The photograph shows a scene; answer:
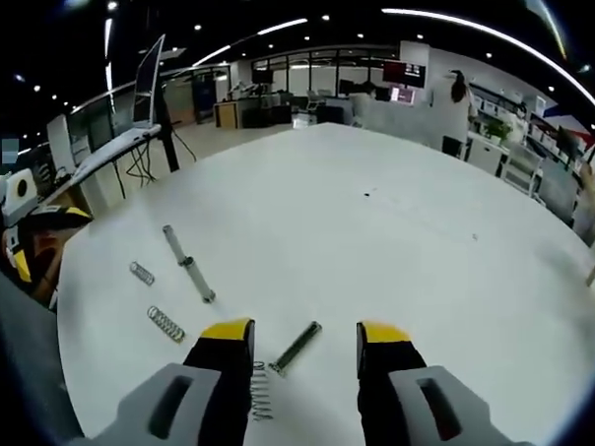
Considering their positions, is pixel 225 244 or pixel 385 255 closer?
pixel 385 255

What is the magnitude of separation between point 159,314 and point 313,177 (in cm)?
37.1

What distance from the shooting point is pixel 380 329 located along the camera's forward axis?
9.2 cm

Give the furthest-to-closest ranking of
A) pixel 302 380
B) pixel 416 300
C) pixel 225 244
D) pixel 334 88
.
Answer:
pixel 334 88 > pixel 225 244 > pixel 416 300 > pixel 302 380

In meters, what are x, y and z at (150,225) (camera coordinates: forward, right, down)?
(0.312, -0.269, 0.002)

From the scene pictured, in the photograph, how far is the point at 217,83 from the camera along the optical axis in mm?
5003

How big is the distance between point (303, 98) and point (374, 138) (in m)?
5.623

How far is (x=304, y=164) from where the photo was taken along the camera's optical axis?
0.493 metres

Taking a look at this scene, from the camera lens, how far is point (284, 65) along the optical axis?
5.001 metres

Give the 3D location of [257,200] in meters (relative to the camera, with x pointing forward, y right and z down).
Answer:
(0.362, -0.070, -0.040)

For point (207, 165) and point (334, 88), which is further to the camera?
point (334, 88)

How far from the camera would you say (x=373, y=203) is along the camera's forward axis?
0.348m

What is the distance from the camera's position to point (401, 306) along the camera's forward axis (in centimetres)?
18.7

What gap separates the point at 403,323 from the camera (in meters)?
0.171

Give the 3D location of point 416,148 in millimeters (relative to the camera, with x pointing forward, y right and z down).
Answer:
(686, 462, -299)

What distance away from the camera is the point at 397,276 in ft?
0.722

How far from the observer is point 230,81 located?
16.774 feet

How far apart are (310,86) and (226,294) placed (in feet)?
20.952

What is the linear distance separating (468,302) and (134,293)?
16.49 inches

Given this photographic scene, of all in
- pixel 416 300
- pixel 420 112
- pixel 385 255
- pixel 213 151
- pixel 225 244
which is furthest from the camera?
pixel 213 151

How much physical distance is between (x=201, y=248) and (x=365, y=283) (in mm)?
217

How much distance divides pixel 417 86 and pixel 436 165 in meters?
2.668

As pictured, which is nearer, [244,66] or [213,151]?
[213,151]
